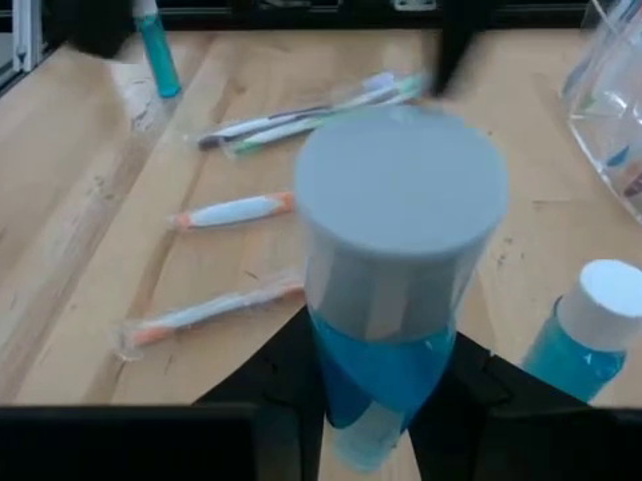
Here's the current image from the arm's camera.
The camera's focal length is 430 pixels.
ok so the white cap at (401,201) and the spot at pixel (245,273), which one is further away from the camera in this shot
the spot at pixel (245,273)
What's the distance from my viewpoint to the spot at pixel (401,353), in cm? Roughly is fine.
about 6 cm
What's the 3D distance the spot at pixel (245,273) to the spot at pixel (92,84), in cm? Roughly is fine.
about 31 cm
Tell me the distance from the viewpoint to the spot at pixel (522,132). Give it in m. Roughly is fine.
about 0.35 m
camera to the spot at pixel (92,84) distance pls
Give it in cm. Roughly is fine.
about 43 cm
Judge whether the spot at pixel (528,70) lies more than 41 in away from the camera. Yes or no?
no
